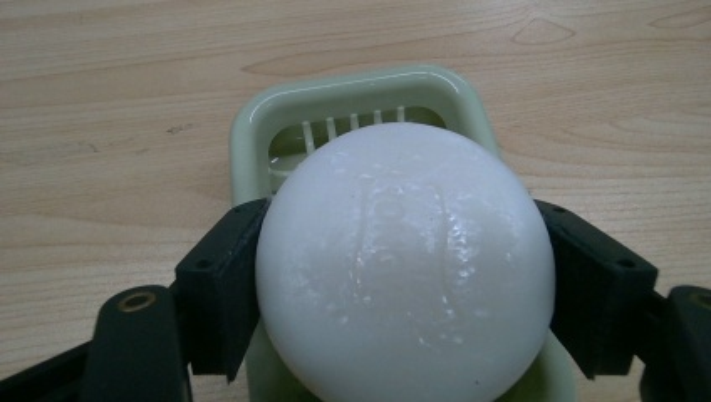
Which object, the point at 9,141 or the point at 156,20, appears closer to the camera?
the point at 9,141

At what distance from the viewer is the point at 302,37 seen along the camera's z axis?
16.8cm

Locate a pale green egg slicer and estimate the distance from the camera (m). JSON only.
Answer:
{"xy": [351, 96], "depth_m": 0.126}

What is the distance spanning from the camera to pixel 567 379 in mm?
79

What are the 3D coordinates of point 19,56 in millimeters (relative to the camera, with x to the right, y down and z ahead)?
(-152, -66, 163)

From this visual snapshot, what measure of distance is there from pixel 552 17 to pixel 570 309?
0.514 feet

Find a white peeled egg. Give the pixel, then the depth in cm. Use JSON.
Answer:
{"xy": [404, 265], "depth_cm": 6.7}

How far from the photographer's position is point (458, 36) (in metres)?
0.170

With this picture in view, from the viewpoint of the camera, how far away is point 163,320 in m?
0.060

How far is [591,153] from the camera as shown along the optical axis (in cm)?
15.1

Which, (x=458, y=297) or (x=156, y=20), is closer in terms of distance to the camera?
(x=458, y=297)

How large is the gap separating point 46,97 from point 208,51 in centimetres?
7.2

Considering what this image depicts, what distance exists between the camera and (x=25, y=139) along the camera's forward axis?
0.150 meters

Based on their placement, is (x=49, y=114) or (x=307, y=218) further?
(x=49, y=114)

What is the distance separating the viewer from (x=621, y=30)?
0.172 meters

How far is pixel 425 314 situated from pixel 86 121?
0.164 metres

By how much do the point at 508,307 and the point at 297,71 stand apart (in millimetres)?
134

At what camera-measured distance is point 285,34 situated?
169 millimetres

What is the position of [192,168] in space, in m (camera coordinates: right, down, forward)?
(-0.066, -0.013, 0.147)
